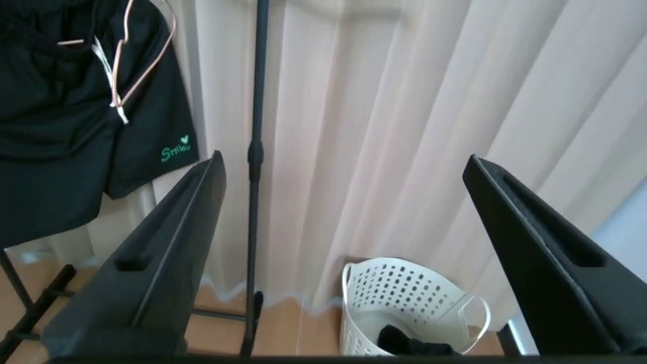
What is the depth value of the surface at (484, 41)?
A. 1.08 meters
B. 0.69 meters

B.

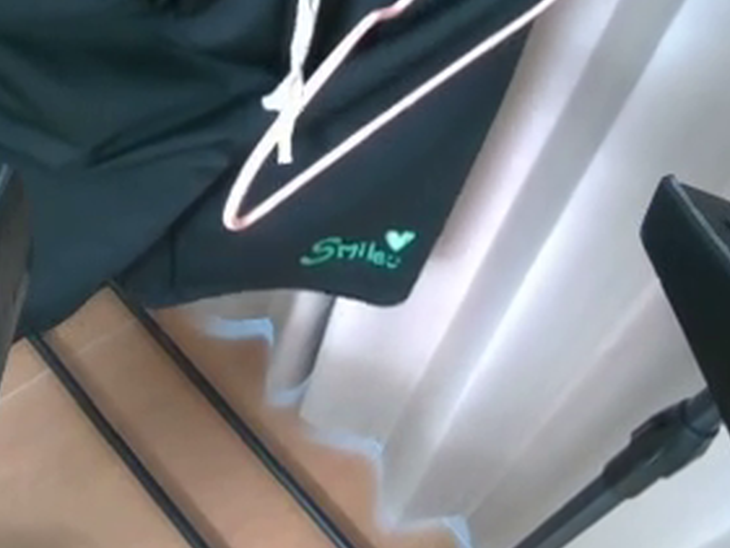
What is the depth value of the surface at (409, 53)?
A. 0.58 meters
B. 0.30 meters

A.

